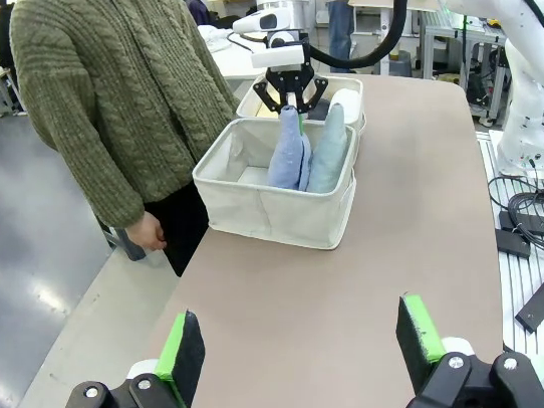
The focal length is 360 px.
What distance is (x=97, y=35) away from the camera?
21.78 inches

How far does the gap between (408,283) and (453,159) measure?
0.389 metres

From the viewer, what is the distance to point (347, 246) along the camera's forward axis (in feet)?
2.241

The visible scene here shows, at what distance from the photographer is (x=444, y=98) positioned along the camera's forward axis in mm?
1023

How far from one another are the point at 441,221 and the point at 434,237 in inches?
1.95

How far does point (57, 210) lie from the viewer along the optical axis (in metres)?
2.320

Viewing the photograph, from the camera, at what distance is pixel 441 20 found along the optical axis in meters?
2.205

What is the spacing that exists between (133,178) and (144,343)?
1.096 m

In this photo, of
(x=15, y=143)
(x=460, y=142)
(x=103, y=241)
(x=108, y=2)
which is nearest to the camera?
(x=108, y=2)

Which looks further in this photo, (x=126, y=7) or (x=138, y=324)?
(x=138, y=324)

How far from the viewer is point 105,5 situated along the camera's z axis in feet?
1.823

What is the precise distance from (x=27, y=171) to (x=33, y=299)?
159.5 cm

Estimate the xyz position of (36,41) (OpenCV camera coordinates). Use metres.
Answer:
(-0.395, -0.277, 0.481)

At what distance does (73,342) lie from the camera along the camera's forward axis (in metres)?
1.541

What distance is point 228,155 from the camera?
79.1 cm

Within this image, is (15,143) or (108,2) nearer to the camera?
(108,2)

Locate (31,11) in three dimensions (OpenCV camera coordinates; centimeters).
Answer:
(-41.0, -33.4, 46.6)

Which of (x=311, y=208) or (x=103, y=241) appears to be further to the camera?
(x=103, y=241)

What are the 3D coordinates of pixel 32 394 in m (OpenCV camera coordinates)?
(-1.163, 0.930, 1.328)

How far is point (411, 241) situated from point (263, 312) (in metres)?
0.311

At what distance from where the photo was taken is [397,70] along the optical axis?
2668mm

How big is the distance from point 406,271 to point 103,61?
0.672m

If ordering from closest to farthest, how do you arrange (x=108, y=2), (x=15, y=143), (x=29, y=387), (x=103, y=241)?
(x=108, y=2)
(x=29, y=387)
(x=103, y=241)
(x=15, y=143)
